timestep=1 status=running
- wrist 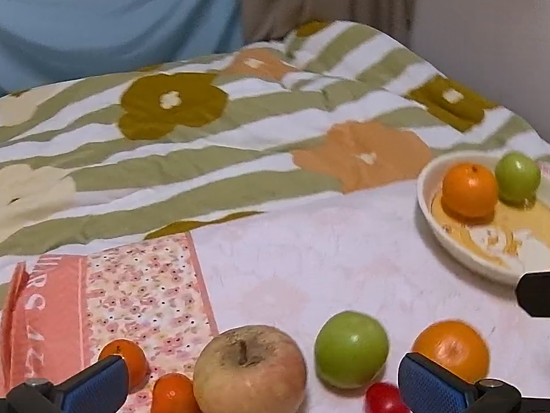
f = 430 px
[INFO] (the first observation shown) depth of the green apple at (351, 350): 28 cm
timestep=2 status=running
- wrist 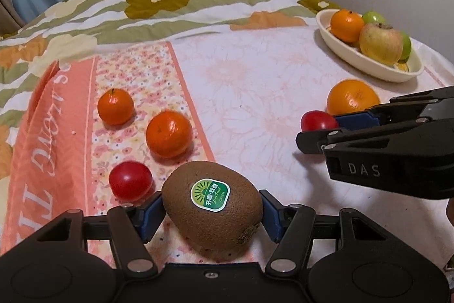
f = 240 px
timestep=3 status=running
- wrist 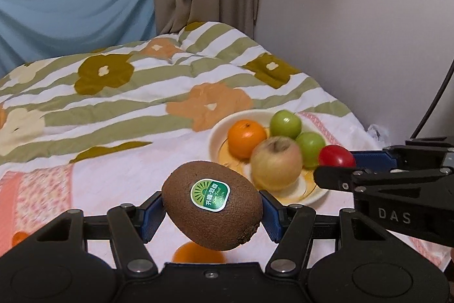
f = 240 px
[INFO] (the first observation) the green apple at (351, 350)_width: 5 cm
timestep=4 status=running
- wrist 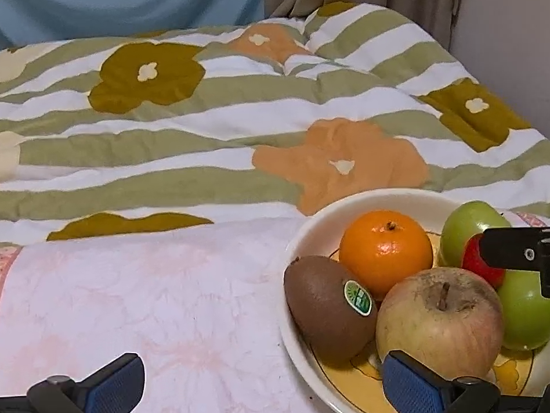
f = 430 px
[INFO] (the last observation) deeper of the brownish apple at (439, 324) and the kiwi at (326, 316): the kiwi
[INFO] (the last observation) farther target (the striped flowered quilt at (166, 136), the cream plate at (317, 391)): the striped flowered quilt
